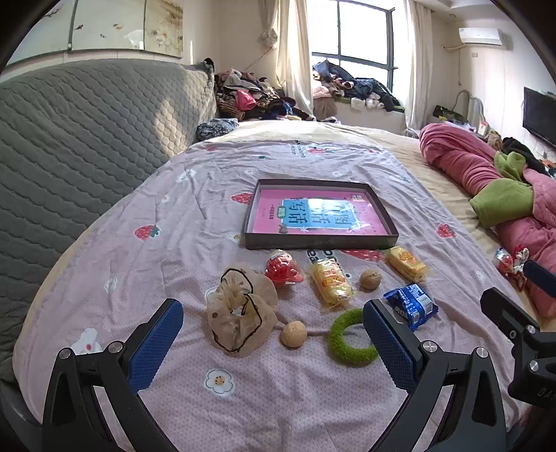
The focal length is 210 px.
(1) please estimate depth for the bed at (x=167, y=216)
[millimetres] Return JSON.
Solution: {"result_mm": 471}
(2) Looking at this photo, what's the depth of the point at (x=214, y=332)? [millimetres] Return JSON.
Solution: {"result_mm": 241}
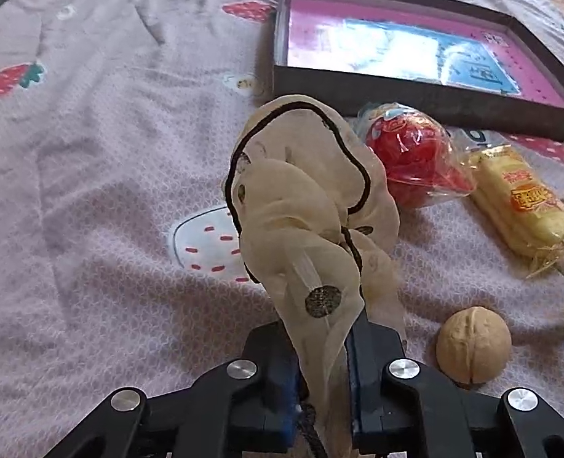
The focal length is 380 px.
(3) please estimate depth for the scrunchie at (x=309, y=206)
[millimetres] Return JSON.
Solution: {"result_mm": 102}
(4) Looking at this photo, what's the depth of the bedsheet at (x=87, y=157)? [millimetres] Return JSON.
Solution: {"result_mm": 200}
